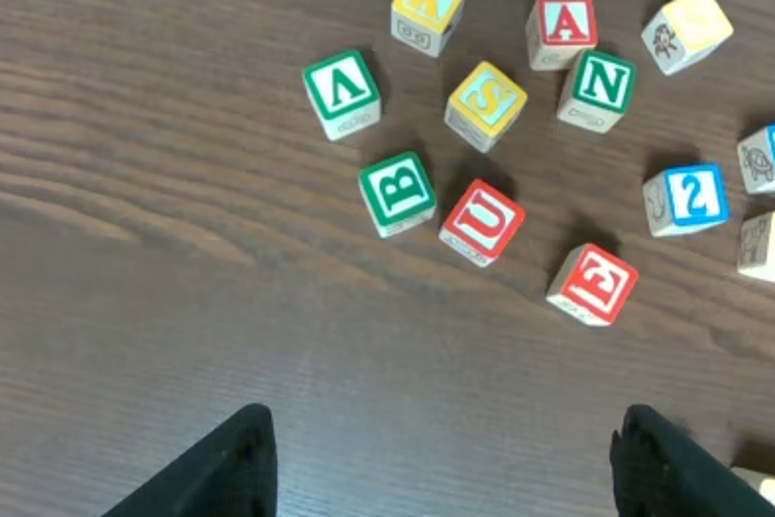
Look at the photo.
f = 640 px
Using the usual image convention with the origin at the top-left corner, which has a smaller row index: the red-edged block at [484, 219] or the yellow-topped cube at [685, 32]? The yellow-topped cube
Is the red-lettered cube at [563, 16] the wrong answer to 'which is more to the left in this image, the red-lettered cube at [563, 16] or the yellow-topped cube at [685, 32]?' No
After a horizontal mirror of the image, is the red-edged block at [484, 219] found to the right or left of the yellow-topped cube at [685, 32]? Right
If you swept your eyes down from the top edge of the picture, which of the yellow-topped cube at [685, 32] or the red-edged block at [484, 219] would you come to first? The yellow-topped cube
